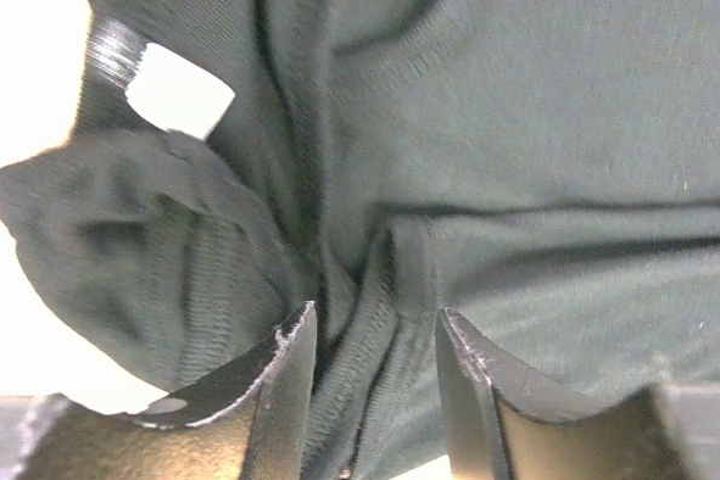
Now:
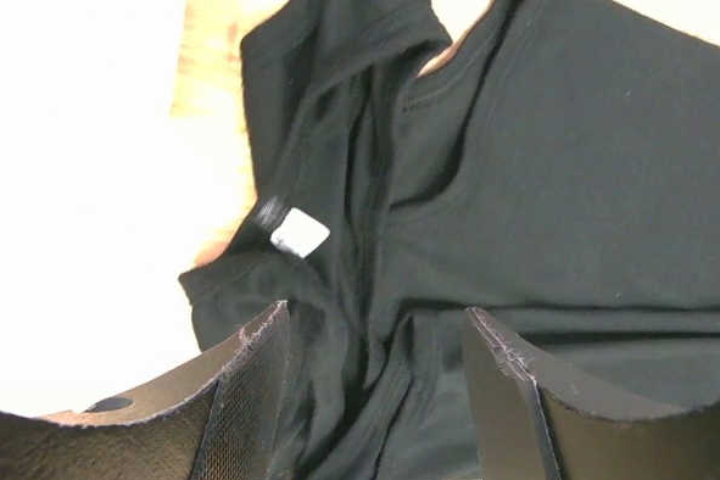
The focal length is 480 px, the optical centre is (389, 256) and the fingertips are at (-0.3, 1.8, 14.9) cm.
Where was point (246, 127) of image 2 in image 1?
out of view
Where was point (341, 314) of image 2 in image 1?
[277, 229]
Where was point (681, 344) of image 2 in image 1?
out of view
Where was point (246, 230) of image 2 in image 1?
[90, 87]
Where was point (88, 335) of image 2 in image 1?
out of view
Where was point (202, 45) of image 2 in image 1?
out of view
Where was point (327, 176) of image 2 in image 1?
out of view
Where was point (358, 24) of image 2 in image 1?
out of view
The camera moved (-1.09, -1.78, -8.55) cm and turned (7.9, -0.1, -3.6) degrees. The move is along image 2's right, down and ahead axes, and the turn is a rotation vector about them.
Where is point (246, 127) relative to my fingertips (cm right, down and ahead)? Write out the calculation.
Same point in image 1: out of view, so can't triangulate
Depth by eye ≈ 19.6 cm
Right of the camera = (x − centre x) × depth ÷ focal length = (246 − 389) × 19.6 ÷ 480 = -5.8 cm
Down from the camera = (y − centre y) × depth ÷ focal length = (127 − 256) × 19.6 ÷ 480 = -5.3 cm
From the fingertips = (right, down, depth) − fingertips = (-5.8, -5.3, 19.6) − (-0.3, 1.8, 14.9) = (-5.5, -7.1, 4.7) cm
Between the fingers? no
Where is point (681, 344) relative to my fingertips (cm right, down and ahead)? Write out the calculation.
Same point in image 1: out of view, so can't triangulate
Depth by eye ≈ 31.9 cm
Right of the camera ≈ 19.6 cm
Down from the camera ≈ 5.9 cm
From the fingertips = (right, down, depth) − fingertips = (19.6, 5.9, 31.9) − (-0.3, 1.8, 14.9) = (19.9, 4.1, 17.0) cm
Between the fingers? no
